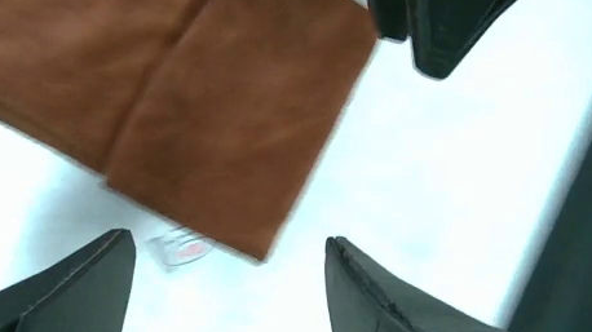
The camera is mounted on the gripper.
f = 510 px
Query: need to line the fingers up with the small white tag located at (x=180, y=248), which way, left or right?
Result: left
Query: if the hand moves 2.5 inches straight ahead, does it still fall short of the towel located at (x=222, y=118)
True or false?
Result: true
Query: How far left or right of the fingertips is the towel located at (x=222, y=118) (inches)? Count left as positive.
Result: 0.3
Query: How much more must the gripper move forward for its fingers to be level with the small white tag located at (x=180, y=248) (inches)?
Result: 2.6
